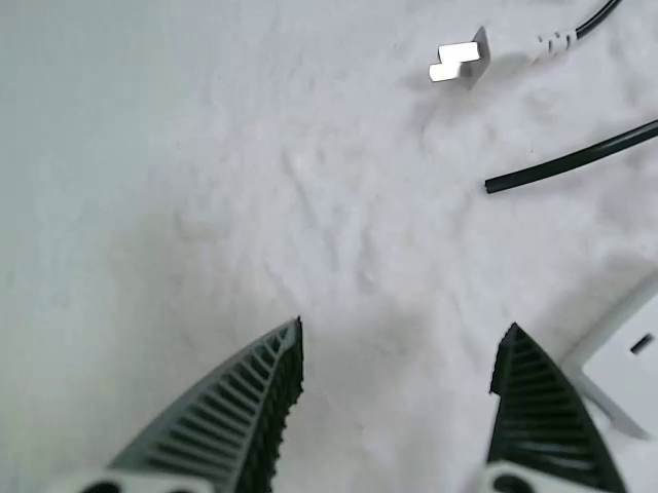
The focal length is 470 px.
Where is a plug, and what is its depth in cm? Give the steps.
Pixel: (495, 55)
Endpoints: (429, 69), (574, 31)
Size in pixels = √((574 - 429)² + (69 - 31)²) = 150 px
Real size ≈ 4.8 cm
Distance from the camera = focal length × real size / size in pixels = 470 × 4.8 / 150 = 15.0 cm
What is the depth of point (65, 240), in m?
0.193
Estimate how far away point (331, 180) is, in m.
0.168
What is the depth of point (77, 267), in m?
0.188
